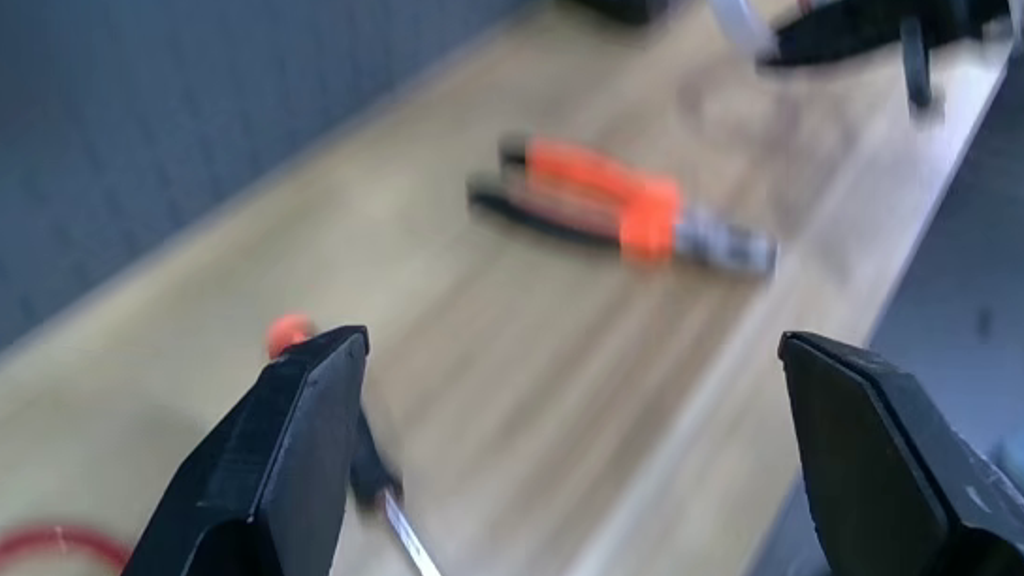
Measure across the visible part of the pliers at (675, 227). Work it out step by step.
Actual span ≈ 15.0 cm
Edges: (501, 169), (774, 260)
Span in the image = √((774 - 501)² + (260 - 169)²) = 288 px
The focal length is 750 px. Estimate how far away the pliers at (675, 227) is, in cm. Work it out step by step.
Distance = focal length × actual span / span in the image = 750 × 15.0 / 288 = 39.1 cm
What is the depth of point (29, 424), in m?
0.287
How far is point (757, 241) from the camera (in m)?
0.361
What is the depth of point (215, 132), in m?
0.333
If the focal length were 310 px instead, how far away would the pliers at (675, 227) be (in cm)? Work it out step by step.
Distance = focal length × actual span / span in the image = 310 × 15.0 / 288 = 16.1 cm
